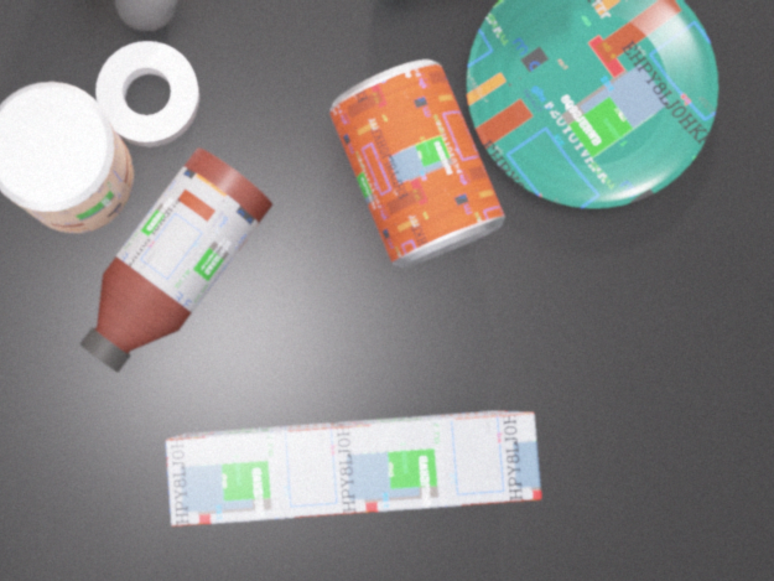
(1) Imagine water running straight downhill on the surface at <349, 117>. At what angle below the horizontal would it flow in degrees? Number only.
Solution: 54
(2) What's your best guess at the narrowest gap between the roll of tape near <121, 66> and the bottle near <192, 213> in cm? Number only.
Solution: 2
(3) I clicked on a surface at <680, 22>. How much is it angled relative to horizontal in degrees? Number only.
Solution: 25
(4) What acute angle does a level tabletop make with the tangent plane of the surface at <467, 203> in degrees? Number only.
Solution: 22
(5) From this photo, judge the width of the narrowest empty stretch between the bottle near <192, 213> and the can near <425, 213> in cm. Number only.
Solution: 5
